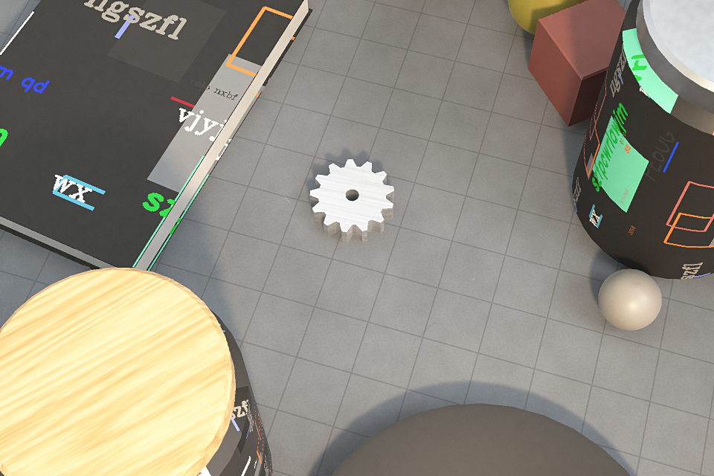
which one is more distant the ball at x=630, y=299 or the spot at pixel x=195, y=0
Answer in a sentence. I think the spot at pixel x=195, y=0.
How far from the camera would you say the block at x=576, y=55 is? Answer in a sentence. I'd say 493 mm.
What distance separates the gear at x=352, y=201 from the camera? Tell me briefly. Somewhere near 491 mm.
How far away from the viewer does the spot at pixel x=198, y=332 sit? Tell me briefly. Somewhere near 340 mm.
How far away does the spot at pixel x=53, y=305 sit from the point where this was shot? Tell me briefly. Estimated at 345 mm.
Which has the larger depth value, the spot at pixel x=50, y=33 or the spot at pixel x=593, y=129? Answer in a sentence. That would be the spot at pixel x=50, y=33.
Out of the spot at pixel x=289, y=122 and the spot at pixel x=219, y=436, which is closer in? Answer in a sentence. Pretty sure it's the spot at pixel x=219, y=436.
